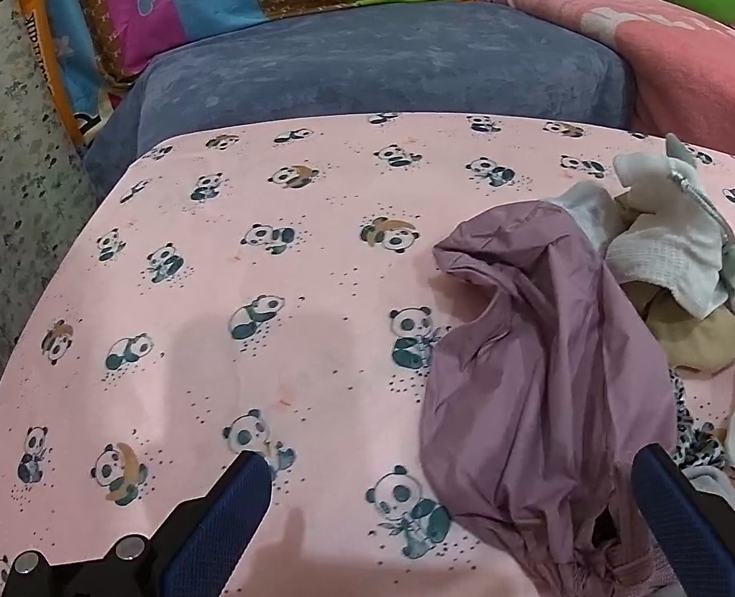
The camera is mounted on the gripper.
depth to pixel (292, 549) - 5.9 inches
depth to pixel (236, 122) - 16.6 inches
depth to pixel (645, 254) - 6.4 inches
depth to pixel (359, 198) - 11.4 inches
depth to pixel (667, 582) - 3.7 inches
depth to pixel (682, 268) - 5.9 inches
